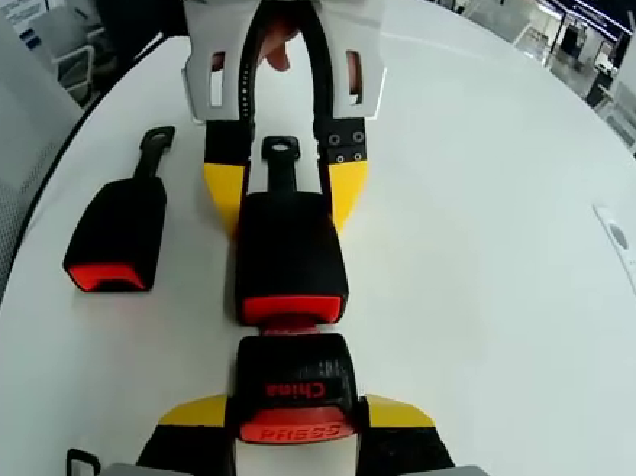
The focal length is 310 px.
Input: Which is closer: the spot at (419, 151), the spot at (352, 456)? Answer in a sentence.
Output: Between the spot at (419, 151) and the spot at (352, 456), the lens is nearest to the spot at (352, 456).
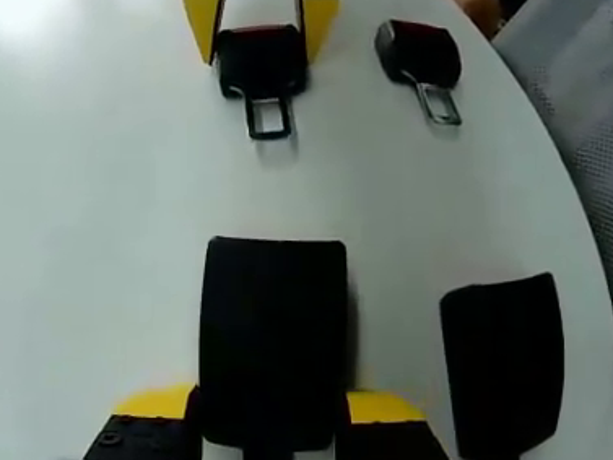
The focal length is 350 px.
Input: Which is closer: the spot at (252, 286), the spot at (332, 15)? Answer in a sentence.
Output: Between the spot at (252, 286) and the spot at (332, 15), the lens is nearest to the spot at (252, 286).
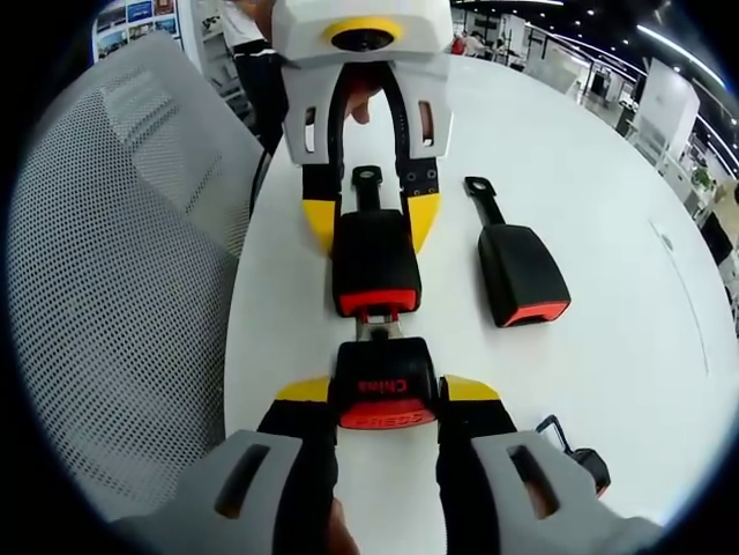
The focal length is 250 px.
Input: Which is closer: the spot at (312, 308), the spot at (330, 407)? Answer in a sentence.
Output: Between the spot at (312, 308) and the spot at (330, 407), the lens is nearest to the spot at (330, 407).
